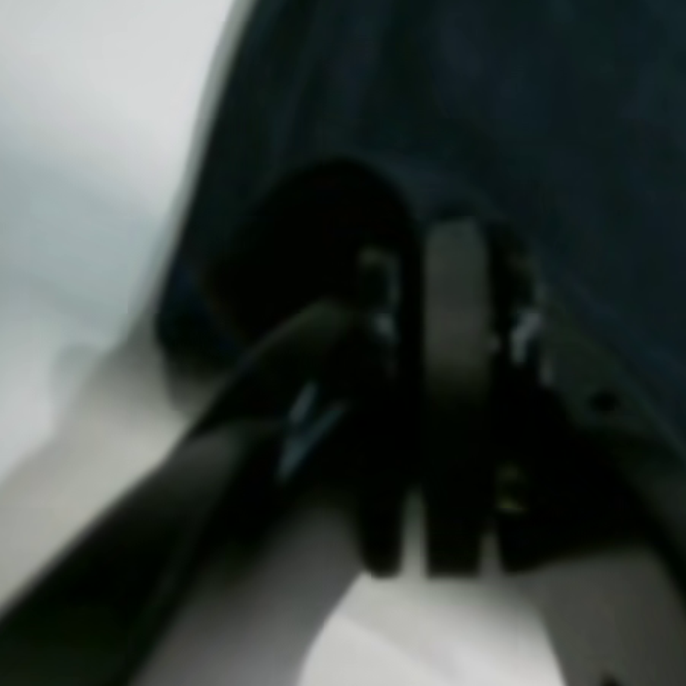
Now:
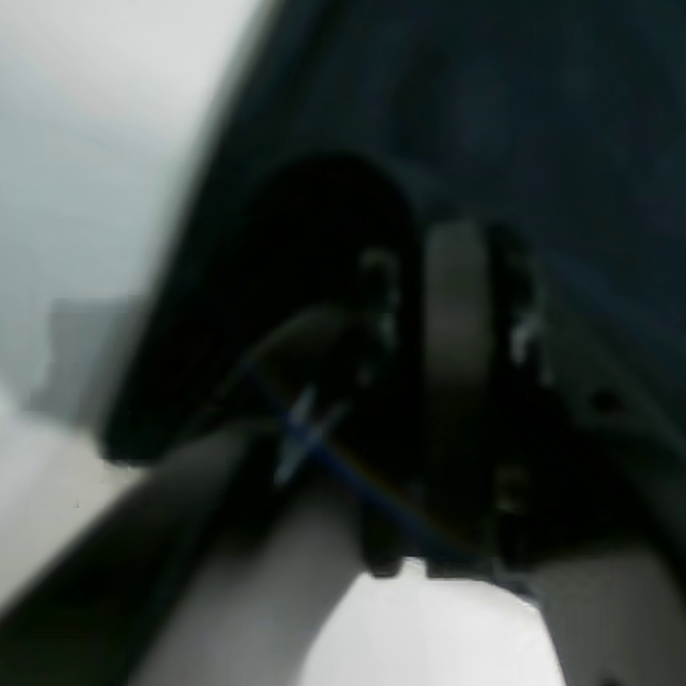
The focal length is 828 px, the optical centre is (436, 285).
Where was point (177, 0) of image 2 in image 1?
out of view
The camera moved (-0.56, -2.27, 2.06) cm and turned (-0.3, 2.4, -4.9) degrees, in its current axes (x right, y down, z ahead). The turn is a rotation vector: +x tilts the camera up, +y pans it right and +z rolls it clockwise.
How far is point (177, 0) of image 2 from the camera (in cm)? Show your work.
In image 1: out of view, so can't triangulate
Estimated depth ≈ 18.9 cm
